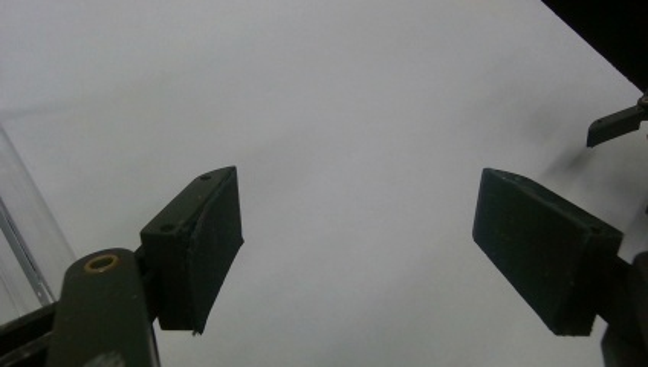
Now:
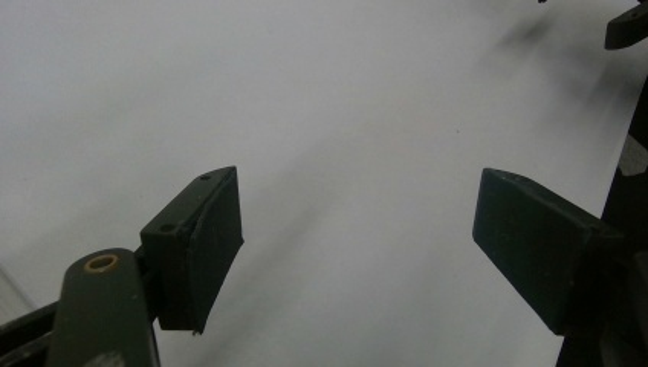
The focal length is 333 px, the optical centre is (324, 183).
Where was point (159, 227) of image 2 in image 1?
on the gripper
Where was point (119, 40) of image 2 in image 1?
[230, 162]
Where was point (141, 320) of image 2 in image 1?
on the gripper
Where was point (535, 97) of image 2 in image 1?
hidden
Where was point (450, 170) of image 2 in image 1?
[490, 302]
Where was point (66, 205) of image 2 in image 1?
hidden
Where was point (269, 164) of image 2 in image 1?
[341, 288]
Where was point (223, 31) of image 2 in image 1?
[311, 155]
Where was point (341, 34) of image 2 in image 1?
[408, 160]
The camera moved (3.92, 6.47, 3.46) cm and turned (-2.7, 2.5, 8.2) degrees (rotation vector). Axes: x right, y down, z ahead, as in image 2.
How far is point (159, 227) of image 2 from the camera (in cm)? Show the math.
Same point in image 1: it moves with the camera, so can't triangulate
Estimated depth ~ 6.8 cm
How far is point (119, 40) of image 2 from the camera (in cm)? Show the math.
Same point in image 1: (230, 162)
Lens distortion: small
Corrected for the turn = (230, 162) rotated by (2.7, -2.5, -8.2) degrees = (211, 161)
Parallax in y = 161 - 40 = 121 px
Pixels from centre = 161 - 183 = -22 px
Depth = (focal length * move down - pixels from centre * move ahead) / parallax = (333 * 6.47 - (-22) * 3.46) / 121 = (2154.51 - (-76.12)) / 121 = 2230.63 / 121 = 18.4 cm
